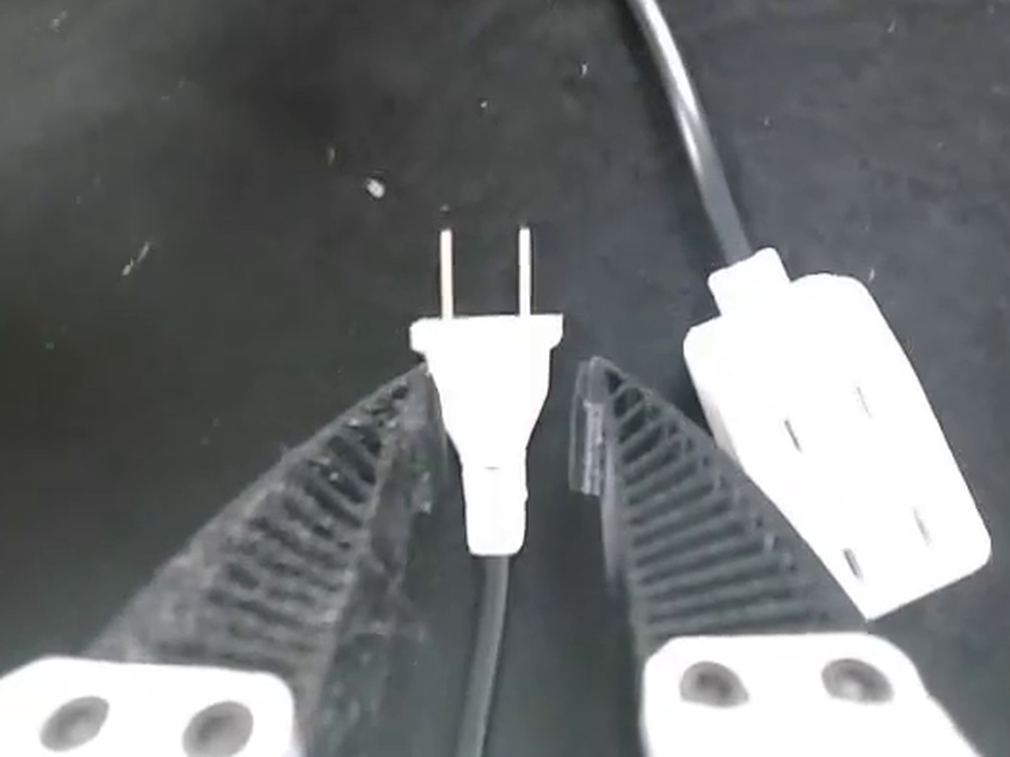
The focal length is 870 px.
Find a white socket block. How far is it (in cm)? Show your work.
Location: (838, 433)
Edge pixels: (743, 261), (912, 600)
Size in the image = sqrt((912 - 743)**2 + (600 - 261)**2) = 379 px
Physical size ~ 5.6 cm
Distance from the camera = focal length * physical size / size in the image = 870 * 5.6 / 379 = 12.9 cm
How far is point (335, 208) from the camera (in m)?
0.150
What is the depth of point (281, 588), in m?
0.087
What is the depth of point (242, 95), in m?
0.149
